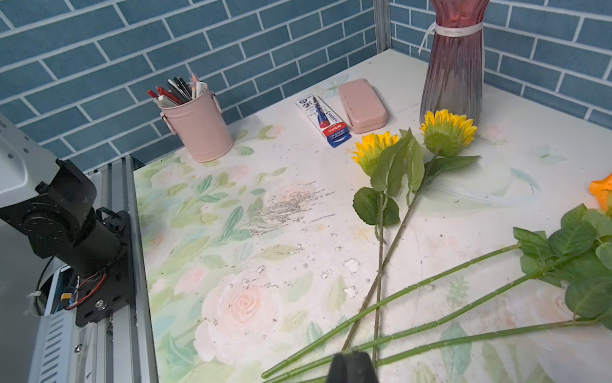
| camera-to-point at column 309, row 85 distance | 80.3cm |
| foreground pick, the point at column 442, row 244 vs the point at column 59, row 73 | the point at column 442, row 244 |
| measured depth of the point at column 231, row 216 | 49.0cm |
